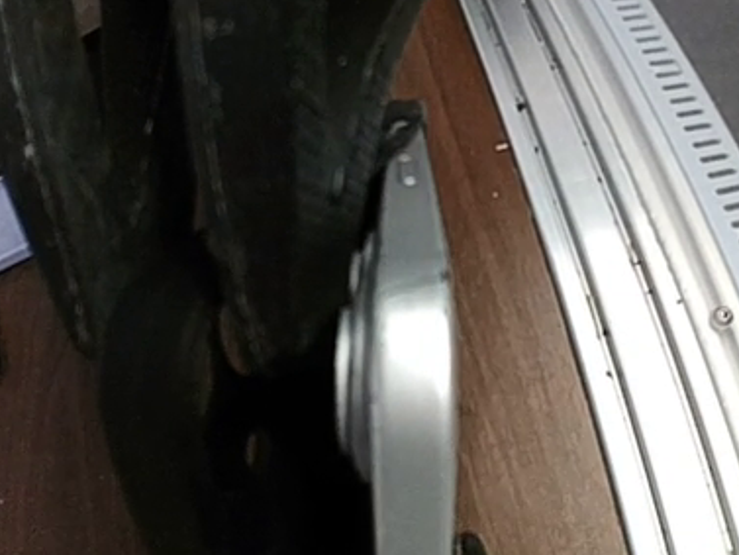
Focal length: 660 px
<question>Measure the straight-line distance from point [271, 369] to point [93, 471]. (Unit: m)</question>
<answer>Looks like 0.306 metres.</answer>
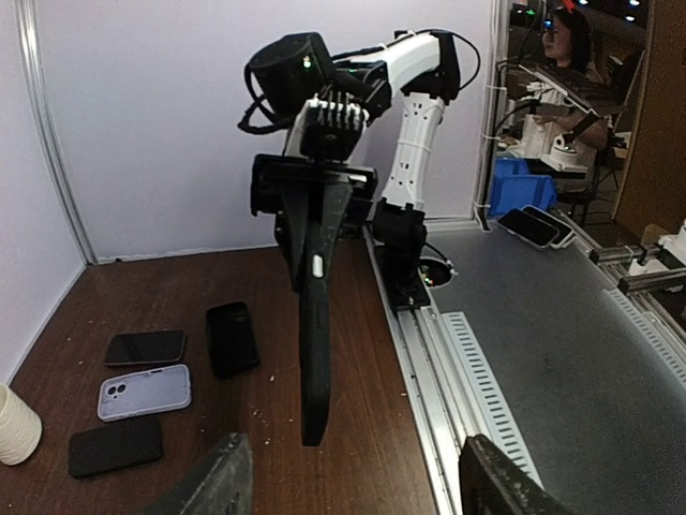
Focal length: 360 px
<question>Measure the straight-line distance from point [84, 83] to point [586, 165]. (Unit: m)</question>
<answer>Looks like 1.630 metres.</answer>
